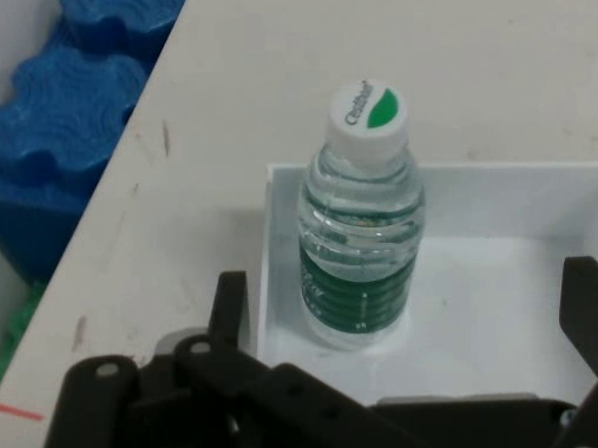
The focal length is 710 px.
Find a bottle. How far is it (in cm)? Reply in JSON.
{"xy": [362, 219], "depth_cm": 30.2}
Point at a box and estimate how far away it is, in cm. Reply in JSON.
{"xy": [471, 308], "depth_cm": 42.6}
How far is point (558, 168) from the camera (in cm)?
38.7
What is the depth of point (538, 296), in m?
0.429
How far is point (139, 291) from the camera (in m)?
0.444
